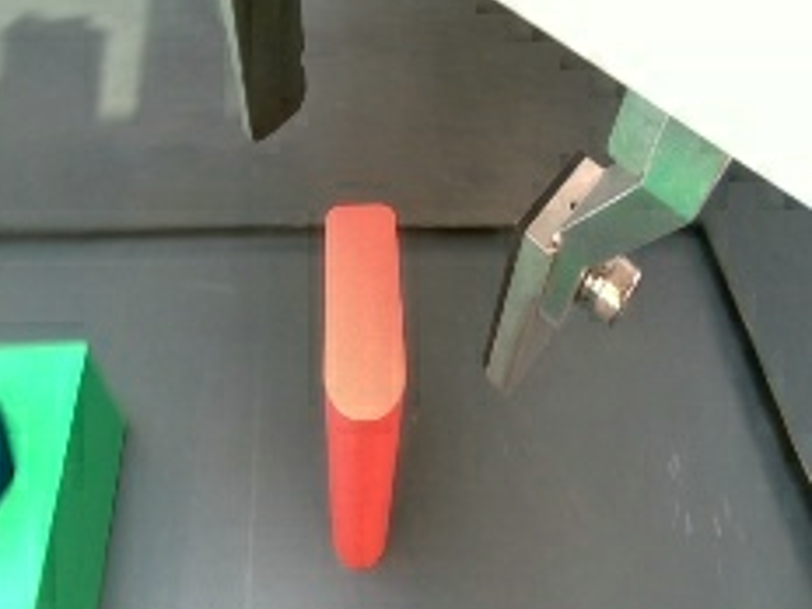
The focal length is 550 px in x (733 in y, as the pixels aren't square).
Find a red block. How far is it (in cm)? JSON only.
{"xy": [365, 372], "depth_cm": 15.9}
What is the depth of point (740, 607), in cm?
22.6
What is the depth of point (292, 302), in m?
0.30
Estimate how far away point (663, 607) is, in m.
0.23
